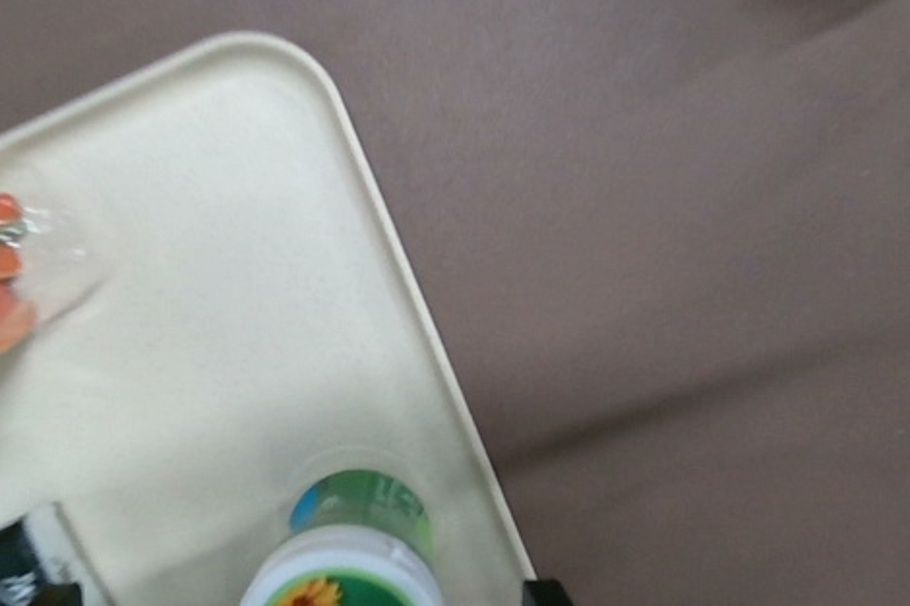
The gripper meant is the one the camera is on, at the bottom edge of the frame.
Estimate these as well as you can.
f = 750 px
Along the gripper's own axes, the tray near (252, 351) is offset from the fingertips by 3 cm left, 3 cm up and 11 cm forward.
